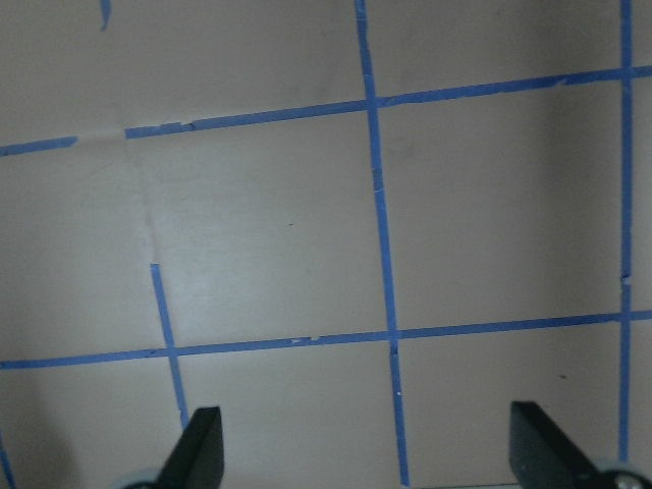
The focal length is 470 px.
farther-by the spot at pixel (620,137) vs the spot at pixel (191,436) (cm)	32.2
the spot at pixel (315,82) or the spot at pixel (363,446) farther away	spot at pixel (363,446)
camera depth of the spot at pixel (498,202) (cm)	46.9
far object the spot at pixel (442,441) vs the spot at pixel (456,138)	spot at pixel (442,441)
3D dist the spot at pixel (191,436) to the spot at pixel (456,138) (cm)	40.0
